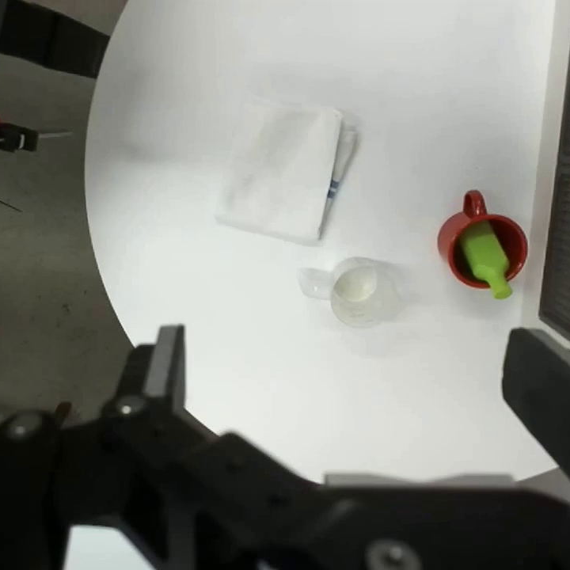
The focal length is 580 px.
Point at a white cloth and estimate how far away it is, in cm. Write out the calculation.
Position in the image: (272, 203)
Edges: (265, 234), (296, 105)
Size in pixels = √((296 - 265)² + (234 - 105)²) = 133 px
Actual size ≈ 18.0 cm
Depth = focal length · actual size / size in pixels = 580 · 18.0 / 133 = 78.5 cm
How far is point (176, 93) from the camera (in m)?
0.798
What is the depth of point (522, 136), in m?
0.764
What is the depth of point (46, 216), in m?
2.009
